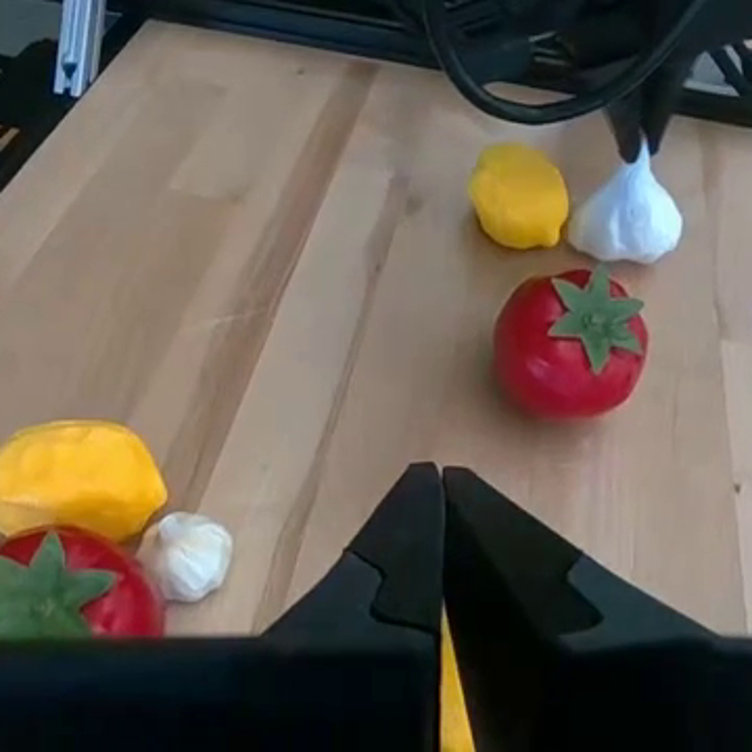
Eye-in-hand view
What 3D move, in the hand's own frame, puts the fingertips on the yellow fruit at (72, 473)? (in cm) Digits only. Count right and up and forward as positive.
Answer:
[-12.5, -6.6, 12.7]
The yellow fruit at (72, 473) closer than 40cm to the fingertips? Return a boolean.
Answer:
true
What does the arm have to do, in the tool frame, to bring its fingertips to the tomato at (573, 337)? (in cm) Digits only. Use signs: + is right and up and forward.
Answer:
[7.1, -2.8, 17.5]
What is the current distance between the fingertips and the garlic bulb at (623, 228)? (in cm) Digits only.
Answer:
30.2
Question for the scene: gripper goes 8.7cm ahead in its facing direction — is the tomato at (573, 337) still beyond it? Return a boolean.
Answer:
true
